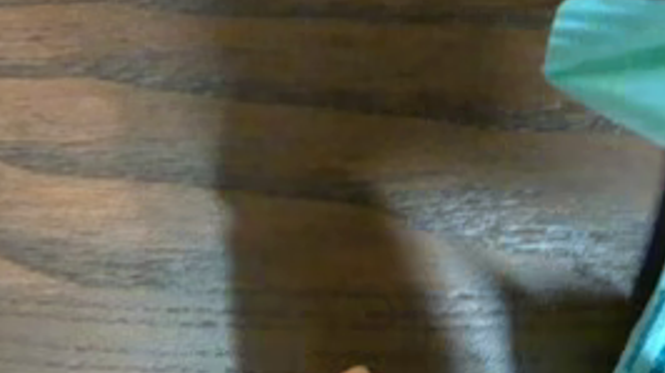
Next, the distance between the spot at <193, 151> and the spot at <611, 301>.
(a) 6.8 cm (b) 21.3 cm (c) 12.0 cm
a
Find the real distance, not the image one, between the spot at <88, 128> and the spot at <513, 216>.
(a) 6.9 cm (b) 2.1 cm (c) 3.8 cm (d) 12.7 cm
a
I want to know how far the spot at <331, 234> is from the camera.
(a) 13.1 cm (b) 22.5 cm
a
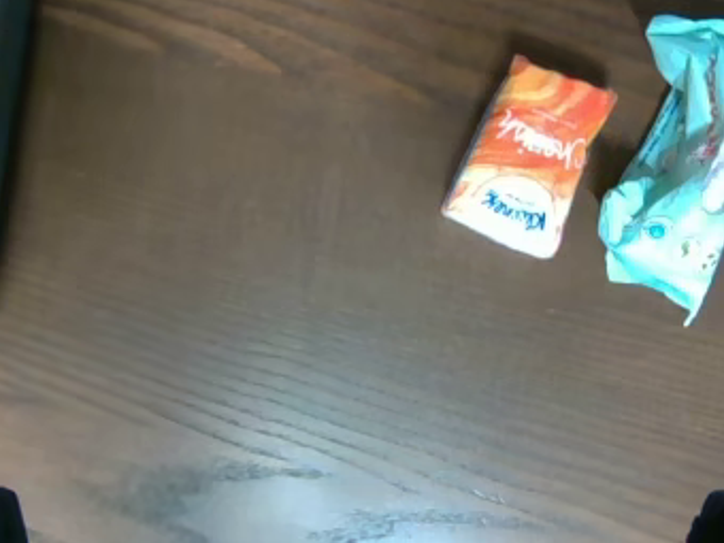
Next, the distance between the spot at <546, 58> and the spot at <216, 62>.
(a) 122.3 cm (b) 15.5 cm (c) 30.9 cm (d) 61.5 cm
b
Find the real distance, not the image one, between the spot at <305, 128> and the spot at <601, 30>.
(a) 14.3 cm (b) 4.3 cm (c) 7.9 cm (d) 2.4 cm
a
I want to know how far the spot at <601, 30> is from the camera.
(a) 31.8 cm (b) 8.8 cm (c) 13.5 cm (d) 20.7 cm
a
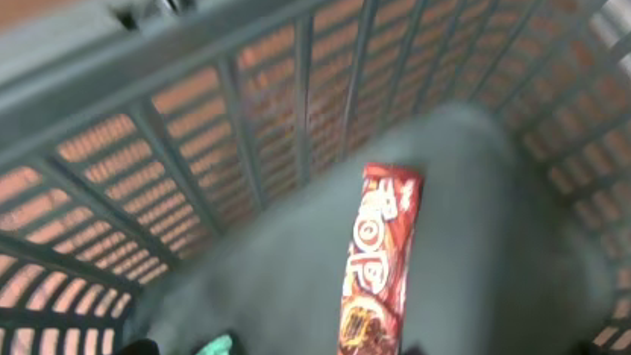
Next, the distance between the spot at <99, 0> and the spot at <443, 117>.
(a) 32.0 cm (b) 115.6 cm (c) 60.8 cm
a
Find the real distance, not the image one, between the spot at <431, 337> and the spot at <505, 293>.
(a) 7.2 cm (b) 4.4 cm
a
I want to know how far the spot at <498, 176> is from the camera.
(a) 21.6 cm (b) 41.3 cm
b
